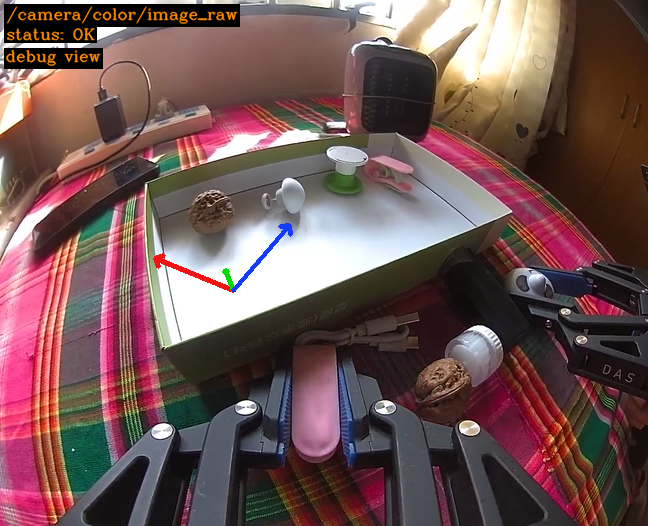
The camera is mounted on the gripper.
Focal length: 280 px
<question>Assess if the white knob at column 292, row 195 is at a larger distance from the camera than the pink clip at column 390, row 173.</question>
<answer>No.</answer>
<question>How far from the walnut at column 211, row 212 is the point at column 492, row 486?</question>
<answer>The distance is about 19.1cm.</answer>
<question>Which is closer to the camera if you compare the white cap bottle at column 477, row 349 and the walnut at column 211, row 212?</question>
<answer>The white cap bottle is closer to the camera.</answer>
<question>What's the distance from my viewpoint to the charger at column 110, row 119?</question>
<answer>Depth: 26.7cm.</answer>
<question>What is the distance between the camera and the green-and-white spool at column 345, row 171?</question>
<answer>21.4cm from the camera.</answer>
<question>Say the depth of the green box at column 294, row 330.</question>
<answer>The depth is 11.9cm.</answer>
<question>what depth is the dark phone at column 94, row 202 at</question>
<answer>The depth is 19.3cm.</answer>
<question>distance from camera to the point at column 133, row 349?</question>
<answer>Its depth is about 11.8cm.</answer>
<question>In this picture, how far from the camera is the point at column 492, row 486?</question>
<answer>About 4.3cm.</answer>
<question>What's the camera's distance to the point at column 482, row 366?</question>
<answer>10.5cm, roughly.</answer>
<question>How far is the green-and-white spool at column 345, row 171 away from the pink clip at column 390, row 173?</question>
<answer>4.4cm or so.</answer>
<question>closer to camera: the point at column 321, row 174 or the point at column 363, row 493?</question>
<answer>The point at column 363, row 493 is closer to the camera.</answer>
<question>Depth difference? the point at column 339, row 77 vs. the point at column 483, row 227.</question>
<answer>By about 35.3cm.</answer>
